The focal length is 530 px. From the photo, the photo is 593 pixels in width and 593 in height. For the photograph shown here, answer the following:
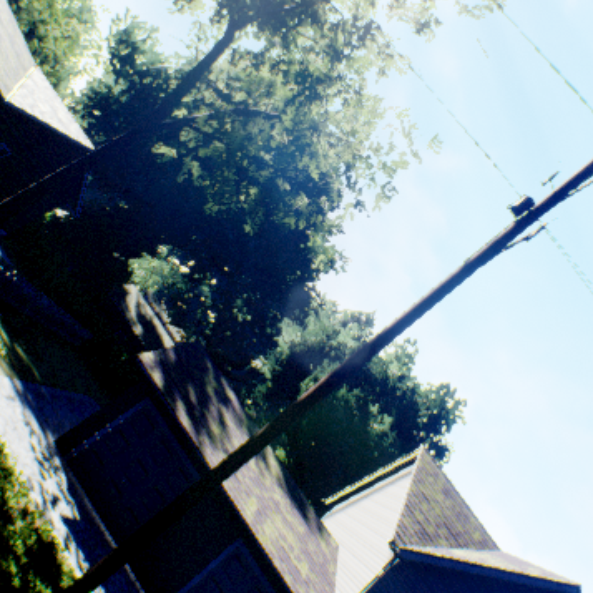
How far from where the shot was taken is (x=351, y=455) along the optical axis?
52.4 metres

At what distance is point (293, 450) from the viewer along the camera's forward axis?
5544cm

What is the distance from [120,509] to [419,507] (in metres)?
11.1

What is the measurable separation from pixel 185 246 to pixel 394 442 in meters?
28.2

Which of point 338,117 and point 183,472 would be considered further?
point 338,117

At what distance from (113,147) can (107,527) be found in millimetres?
11932

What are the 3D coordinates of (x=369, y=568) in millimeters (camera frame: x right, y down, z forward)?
(2705, 9344, 20456)

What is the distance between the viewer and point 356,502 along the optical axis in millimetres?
27800

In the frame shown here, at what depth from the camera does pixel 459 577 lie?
791 inches

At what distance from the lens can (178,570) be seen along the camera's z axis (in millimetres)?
18861

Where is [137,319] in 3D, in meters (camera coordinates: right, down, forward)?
(-14.37, 1.65, 51.31)

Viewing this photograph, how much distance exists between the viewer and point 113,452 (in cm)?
1925

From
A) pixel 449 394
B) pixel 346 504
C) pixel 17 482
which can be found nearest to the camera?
pixel 17 482

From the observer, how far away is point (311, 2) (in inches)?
496

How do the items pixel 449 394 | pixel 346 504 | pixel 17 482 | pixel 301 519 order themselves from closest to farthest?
pixel 17 482 < pixel 301 519 < pixel 346 504 < pixel 449 394

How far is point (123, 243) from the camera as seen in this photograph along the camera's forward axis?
45394mm

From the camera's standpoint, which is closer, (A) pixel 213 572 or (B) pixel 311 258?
(A) pixel 213 572

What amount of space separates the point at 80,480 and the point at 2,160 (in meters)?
14.1

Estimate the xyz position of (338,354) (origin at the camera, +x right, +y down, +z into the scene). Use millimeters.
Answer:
(4776, 5898, 59798)

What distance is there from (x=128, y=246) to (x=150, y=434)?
29137 mm

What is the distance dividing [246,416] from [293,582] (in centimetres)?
753

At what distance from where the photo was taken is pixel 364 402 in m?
52.0

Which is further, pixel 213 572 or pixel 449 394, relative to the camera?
pixel 449 394
